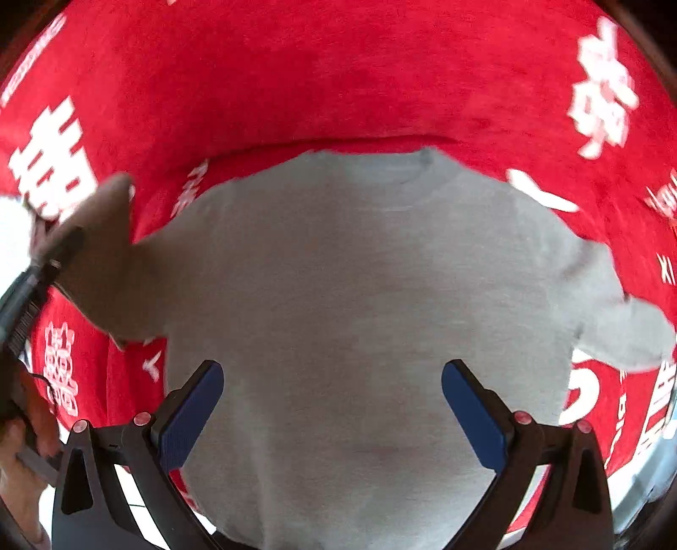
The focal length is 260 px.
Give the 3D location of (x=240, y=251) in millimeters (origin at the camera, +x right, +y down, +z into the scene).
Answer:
(-93, -37, 246)

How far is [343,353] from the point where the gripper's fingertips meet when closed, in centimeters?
8.0

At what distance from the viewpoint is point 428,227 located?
8.98 inches

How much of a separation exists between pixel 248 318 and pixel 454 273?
18.9 cm

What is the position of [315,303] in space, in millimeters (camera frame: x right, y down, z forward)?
(-16, 13, 222)

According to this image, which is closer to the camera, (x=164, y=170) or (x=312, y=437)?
(x=312, y=437)

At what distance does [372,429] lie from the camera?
0.19m

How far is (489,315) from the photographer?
0.20 m

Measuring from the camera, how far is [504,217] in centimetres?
22.1

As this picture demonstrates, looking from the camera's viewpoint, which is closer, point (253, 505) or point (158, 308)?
point (253, 505)

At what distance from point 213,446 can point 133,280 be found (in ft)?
0.73

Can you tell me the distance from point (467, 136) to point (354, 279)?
0.21 meters

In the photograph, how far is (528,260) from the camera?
20.7 centimetres

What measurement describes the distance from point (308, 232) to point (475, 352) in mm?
186

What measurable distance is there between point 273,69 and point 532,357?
1.141 feet

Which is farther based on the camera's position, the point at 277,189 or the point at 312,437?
the point at 277,189

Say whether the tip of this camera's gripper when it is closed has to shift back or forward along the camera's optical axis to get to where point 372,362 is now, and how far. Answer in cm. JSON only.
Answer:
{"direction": "forward", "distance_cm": 7.3}

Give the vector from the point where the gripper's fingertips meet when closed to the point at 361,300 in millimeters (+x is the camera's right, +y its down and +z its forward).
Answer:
(22, -27, 89)

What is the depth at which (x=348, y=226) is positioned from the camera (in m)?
0.24

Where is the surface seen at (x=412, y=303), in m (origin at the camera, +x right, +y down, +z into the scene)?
(0.066, 0.013, 0.212)

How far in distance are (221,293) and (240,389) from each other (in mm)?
93

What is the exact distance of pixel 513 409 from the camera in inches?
6.81

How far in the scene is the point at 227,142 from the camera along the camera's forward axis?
0.25 metres

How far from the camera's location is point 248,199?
265 millimetres

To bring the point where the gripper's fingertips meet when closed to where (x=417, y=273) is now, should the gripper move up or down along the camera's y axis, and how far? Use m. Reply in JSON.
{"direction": "up", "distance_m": 0.050}
